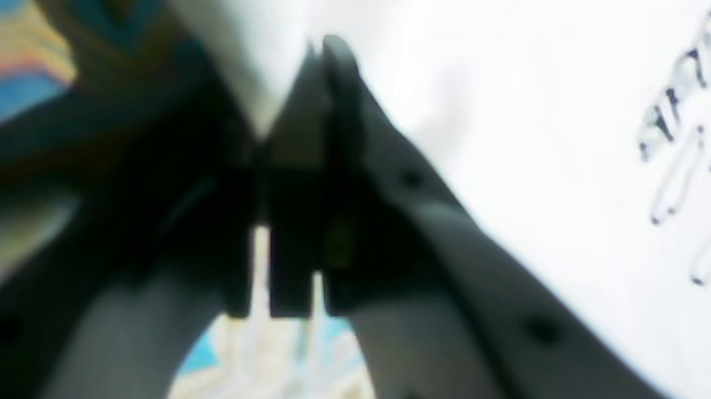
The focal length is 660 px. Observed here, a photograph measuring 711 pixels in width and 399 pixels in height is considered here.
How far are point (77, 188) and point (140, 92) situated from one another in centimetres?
1.7

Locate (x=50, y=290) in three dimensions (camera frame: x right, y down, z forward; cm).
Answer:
(-3.1, 0.9, 6.6)

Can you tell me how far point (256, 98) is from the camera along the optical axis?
104 millimetres

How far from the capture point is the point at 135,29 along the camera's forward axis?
9.1 centimetres

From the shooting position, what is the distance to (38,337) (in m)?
0.06

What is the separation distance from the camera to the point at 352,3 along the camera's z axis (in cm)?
12.1

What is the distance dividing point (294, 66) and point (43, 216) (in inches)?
1.81

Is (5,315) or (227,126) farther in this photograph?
(227,126)

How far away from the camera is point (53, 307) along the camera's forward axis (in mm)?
64

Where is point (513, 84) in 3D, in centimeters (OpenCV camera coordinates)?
(4.0, -3.0, 17.3)

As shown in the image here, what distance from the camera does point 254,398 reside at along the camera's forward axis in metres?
0.14

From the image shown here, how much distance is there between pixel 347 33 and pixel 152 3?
42mm

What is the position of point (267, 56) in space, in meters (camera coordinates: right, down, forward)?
(-0.014, -0.023, 0.104)

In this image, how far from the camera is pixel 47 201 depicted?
0.305ft

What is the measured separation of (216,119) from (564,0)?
116mm

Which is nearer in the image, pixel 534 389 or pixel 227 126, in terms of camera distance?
pixel 534 389

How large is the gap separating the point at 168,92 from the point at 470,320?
0.185 ft

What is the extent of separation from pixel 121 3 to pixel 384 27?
0.187 feet

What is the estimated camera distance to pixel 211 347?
0.420 ft

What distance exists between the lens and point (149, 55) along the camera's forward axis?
0.306 ft
